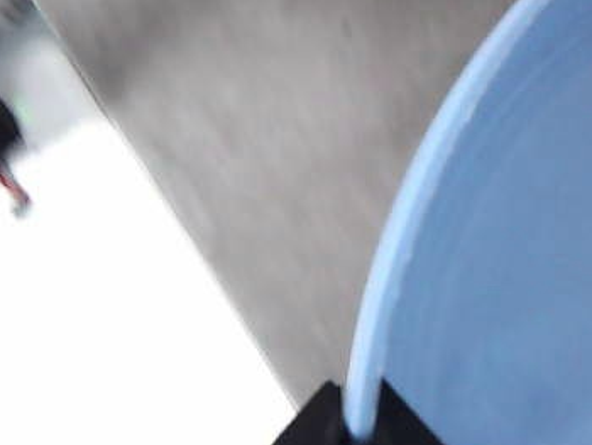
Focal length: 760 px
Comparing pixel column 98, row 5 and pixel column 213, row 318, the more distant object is pixel column 98, row 5.
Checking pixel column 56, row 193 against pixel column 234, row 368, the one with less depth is pixel column 234, row 368.
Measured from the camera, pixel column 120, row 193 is 19.6 inches away.
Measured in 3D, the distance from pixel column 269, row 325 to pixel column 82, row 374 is 5.0 inches.
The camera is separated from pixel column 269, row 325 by 16.8 inches.
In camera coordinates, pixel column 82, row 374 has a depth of 18.6 inches.
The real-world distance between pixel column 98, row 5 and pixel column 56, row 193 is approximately 5.5 inches.
